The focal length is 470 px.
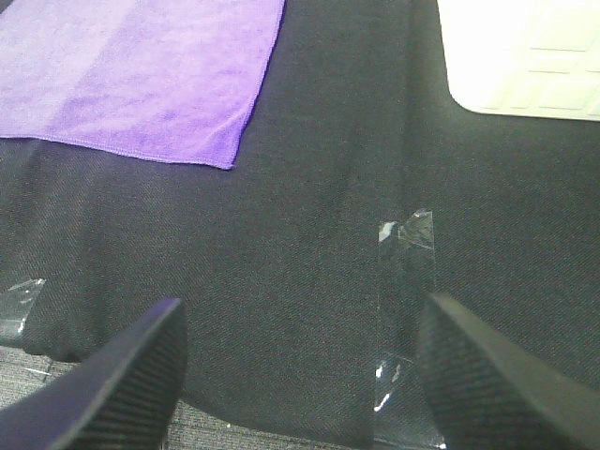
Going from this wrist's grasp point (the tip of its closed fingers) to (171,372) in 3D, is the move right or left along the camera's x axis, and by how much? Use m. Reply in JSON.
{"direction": "left", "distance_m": 0.029}

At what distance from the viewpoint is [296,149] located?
423 millimetres

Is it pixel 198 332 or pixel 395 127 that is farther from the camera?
pixel 395 127

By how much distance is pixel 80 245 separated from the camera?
371 mm

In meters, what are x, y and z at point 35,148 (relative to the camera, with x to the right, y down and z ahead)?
(-0.239, -0.055, 0.428)

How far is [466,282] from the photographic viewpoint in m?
0.350

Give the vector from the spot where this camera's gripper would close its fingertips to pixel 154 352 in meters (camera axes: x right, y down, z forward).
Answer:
(-0.030, -0.002, -0.023)

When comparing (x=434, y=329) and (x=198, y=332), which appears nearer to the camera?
(x=434, y=329)

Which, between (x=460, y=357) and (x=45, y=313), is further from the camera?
(x=45, y=313)

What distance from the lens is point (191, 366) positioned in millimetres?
318

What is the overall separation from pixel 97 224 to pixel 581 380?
37.1 centimetres

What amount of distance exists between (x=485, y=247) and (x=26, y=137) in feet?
1.353

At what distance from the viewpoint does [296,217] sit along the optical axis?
0.383m

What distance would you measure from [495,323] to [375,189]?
0.452 feet

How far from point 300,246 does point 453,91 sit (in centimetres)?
22.3

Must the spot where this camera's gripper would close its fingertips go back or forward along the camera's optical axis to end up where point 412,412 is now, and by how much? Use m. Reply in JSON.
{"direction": "forward", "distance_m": 0.181}

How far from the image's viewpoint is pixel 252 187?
0.400 meters

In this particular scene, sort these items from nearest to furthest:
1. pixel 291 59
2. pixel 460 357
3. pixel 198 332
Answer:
pixel 460 357, pixel 198 332, pixel 291 59

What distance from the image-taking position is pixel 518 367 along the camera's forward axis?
8.3 centimetres

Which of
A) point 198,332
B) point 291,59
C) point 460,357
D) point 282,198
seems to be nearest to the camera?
point 460,357

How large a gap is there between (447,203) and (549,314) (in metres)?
0.110

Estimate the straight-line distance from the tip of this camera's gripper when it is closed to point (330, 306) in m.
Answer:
0.225

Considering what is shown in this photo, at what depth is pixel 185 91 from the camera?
467 mm

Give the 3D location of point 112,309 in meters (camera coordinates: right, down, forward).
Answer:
(-0.136, 0.073, 0.341)

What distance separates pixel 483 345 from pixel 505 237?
0.309 meters

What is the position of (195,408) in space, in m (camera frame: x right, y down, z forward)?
(-0.068, 0.129, 0.306)

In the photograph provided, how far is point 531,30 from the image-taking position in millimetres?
377
